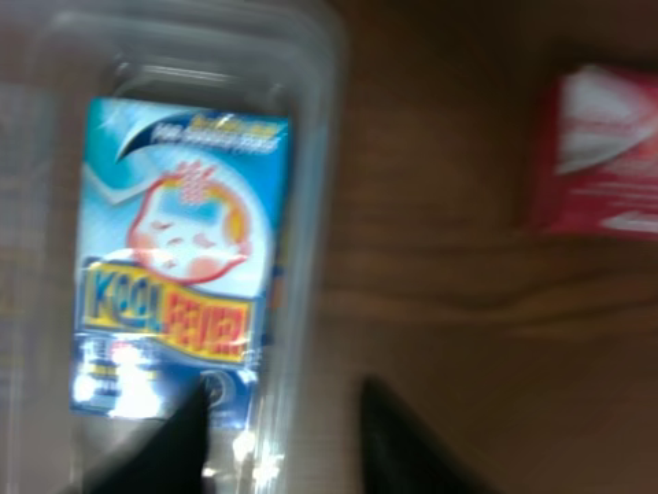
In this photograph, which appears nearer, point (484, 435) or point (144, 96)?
point (144, 96)

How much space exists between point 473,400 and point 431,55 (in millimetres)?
217

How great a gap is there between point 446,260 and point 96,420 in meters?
0.241

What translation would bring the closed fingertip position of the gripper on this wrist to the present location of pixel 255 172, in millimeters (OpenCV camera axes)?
(-28, -73, 131)

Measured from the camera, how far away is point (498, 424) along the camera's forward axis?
12.10 inches

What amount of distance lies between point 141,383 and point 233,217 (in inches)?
4.08

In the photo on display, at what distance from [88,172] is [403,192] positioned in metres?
0.176

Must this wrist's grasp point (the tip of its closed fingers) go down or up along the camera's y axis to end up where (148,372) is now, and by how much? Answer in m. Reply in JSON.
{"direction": "down", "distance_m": 0.033}

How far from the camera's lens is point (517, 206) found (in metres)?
0.284

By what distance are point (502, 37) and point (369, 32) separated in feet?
0.255

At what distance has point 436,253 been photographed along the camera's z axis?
11.10 inches

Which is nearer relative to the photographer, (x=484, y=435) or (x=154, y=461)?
(x=154, y=461)

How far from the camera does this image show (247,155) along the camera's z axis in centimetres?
22.4

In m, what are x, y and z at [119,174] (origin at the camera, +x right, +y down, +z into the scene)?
(-0.105, -0.036, 0.214)

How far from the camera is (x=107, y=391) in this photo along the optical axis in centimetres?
23.1

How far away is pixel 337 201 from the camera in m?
0.268

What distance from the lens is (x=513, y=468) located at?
0.314 m

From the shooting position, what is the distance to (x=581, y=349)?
0.306 meters

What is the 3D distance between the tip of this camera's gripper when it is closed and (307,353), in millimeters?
189

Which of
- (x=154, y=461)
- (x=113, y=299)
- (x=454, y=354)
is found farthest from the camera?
(x=454, y=354)

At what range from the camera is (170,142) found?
0.217m

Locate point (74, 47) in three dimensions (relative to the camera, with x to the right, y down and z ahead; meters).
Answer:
(-0.141, -0.111, 0.231)

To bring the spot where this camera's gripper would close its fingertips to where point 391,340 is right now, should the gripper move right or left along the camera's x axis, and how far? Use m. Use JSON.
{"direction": "right", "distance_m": 0.049}

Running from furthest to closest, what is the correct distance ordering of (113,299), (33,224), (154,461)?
1. (33,224)
2. (113,299)
3. (154,461)

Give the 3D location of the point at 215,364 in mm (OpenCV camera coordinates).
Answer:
(-61, 63, 236)

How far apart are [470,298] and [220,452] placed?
18.9cm

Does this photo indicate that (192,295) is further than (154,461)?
Yes
